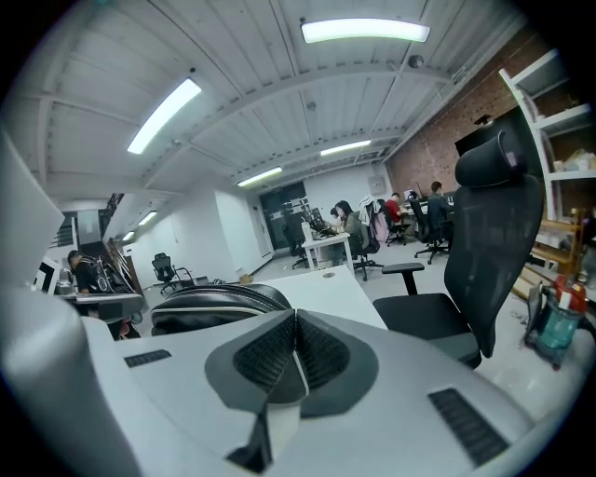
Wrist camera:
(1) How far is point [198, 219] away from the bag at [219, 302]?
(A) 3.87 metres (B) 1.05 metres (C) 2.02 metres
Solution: A
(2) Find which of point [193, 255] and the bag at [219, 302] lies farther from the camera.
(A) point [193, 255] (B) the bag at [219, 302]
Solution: A
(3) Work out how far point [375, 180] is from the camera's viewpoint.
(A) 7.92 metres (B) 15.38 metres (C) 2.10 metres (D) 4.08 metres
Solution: D
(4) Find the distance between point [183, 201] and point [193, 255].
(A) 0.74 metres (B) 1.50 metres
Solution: B
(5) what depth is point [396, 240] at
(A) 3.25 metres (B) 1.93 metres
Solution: A
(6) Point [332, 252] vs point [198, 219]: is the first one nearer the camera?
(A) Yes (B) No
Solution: A
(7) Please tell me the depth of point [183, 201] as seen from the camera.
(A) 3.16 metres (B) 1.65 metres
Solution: A
